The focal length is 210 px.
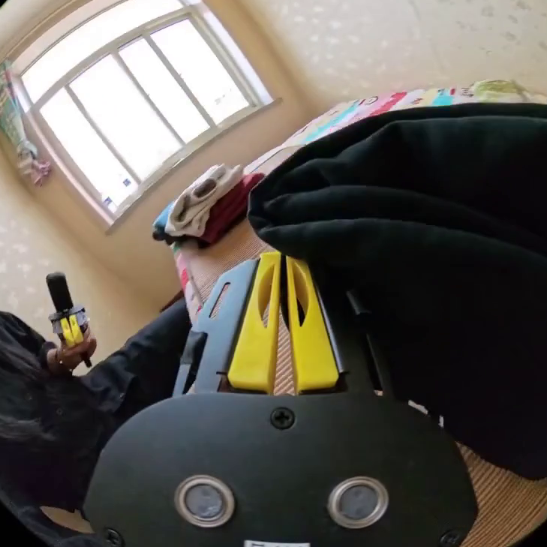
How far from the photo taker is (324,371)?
0.207 feet

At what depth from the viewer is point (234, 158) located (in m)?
1.422

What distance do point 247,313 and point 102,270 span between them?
1.704m

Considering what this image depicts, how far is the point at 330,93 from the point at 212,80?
3.210 feet

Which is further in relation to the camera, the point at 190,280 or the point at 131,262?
the point at 131,262

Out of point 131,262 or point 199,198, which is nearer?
point 199,198

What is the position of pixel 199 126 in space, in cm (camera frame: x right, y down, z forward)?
(-60.5, -114.9, 135.5)

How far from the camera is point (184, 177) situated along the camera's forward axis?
53.14 inches

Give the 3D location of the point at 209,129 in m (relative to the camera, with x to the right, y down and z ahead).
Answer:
(-0.523, -1.134, 1.388)

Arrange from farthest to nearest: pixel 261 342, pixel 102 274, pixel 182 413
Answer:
pixel 102 274
pixel 261 342
pixel 182 413

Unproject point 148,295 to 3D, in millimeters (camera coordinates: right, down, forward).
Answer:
(-1030, 192, 1559)

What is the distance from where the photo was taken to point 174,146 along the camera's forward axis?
4.380 feet

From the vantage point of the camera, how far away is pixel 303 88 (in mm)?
1278

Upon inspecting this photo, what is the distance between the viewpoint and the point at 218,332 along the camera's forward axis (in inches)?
2.95

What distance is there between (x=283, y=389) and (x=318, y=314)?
0.189 m

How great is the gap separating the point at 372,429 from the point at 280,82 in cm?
201.4

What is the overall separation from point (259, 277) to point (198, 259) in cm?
54.0

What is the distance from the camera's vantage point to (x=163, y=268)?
5.031 ft

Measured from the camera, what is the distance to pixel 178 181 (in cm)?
134.1

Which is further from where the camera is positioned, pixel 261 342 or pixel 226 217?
pixel 226 217

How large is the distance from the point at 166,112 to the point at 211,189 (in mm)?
1359

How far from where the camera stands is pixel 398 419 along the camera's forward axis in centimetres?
4.3

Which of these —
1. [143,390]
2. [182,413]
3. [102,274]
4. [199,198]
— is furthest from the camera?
[102,274]
